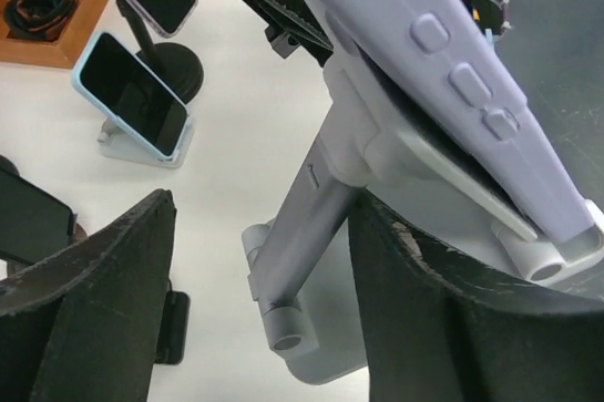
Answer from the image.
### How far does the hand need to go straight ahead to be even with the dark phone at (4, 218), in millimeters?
Something like 132 millimeters.

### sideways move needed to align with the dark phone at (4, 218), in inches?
About 8.9 inches to the left.

